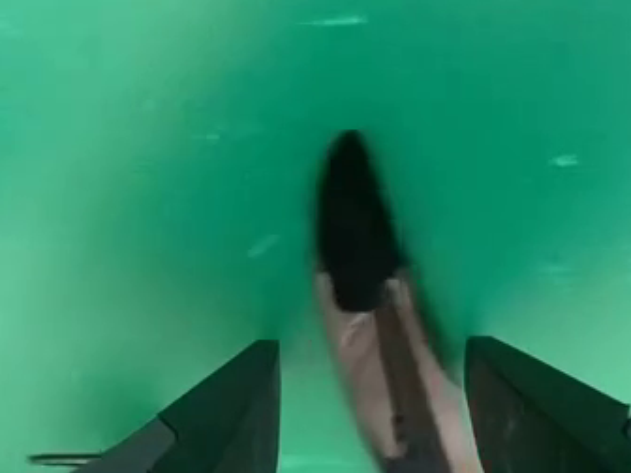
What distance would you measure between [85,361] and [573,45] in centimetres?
10.1

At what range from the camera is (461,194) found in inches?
4.09

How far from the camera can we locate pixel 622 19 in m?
0.094

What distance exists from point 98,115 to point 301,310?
0.048 meters

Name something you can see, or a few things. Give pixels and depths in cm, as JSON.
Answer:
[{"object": "dark-tipped utensil", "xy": [355, 228], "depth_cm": 10.6}]

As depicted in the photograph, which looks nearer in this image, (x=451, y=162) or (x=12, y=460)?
(x=451, y=162)

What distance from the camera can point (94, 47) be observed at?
0.310 ft

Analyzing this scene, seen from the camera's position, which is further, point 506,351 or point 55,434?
point 55,434

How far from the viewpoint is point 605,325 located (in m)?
0.113

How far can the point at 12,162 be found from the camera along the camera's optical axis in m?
0.101

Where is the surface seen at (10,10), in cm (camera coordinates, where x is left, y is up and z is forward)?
(4.6, 3.4, 9.3)

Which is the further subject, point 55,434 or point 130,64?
point 55,434

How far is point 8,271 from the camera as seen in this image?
0.108 metres

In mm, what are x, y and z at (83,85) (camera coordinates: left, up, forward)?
(36, 24, 96)

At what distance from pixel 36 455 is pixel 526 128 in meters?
0.113

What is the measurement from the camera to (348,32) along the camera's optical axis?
0.311 feet

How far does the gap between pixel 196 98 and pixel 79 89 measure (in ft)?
0.060

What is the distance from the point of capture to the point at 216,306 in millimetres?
111
